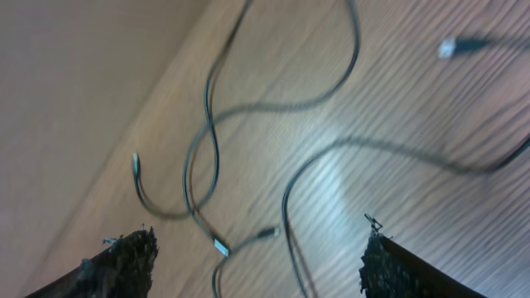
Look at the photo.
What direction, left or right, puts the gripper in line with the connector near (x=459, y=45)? Right
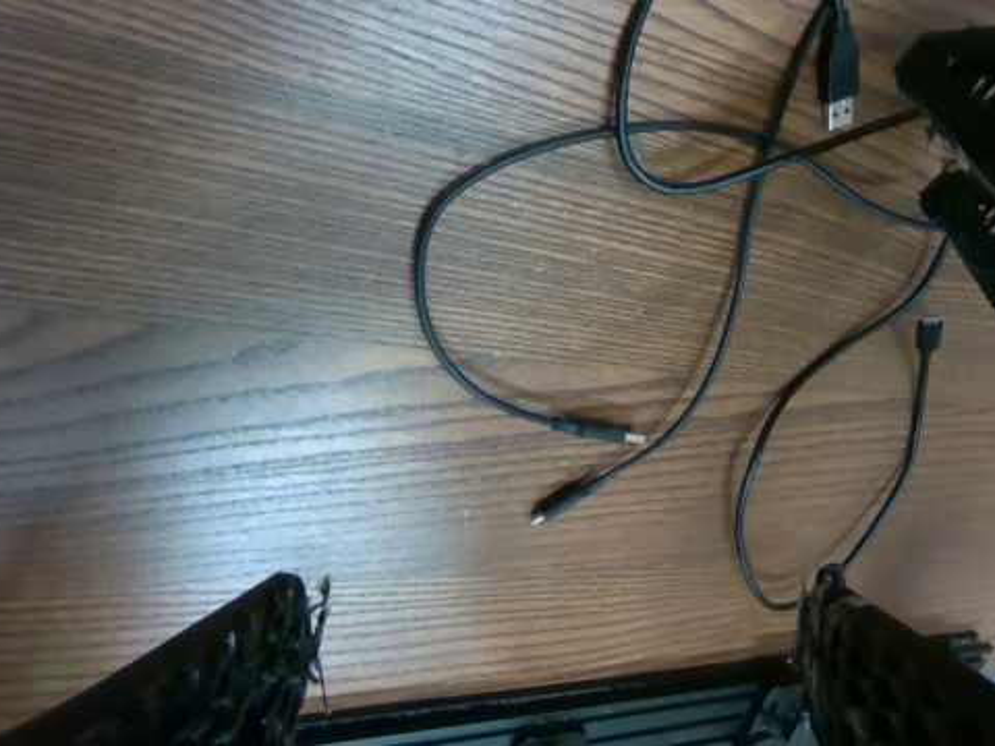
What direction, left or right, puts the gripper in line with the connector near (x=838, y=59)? Right
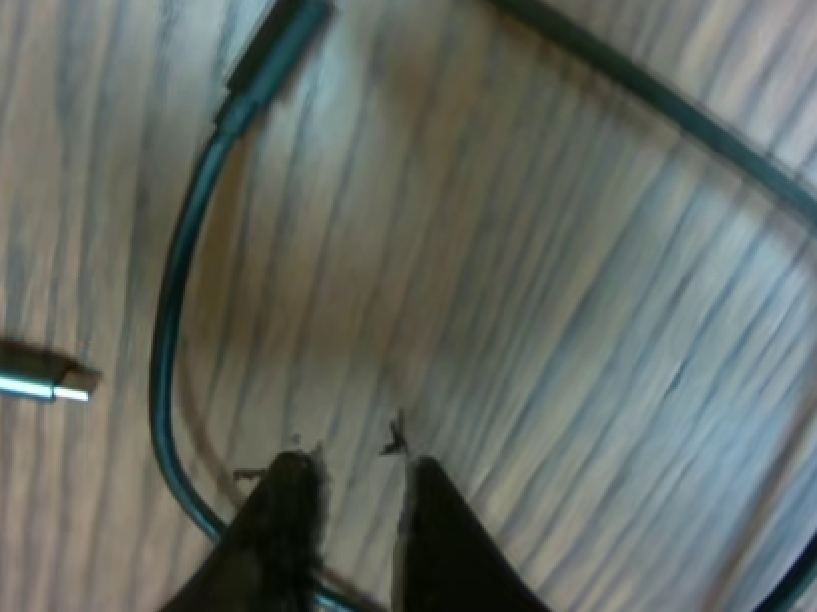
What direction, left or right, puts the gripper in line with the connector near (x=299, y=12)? Left
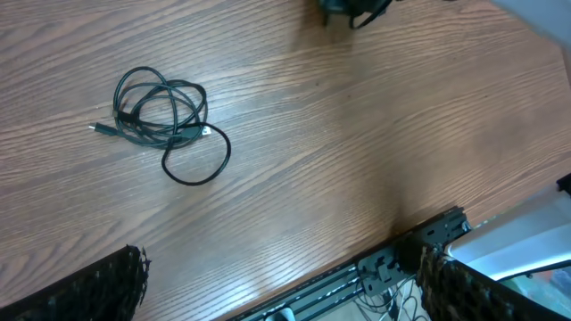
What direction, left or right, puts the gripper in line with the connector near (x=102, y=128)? Left
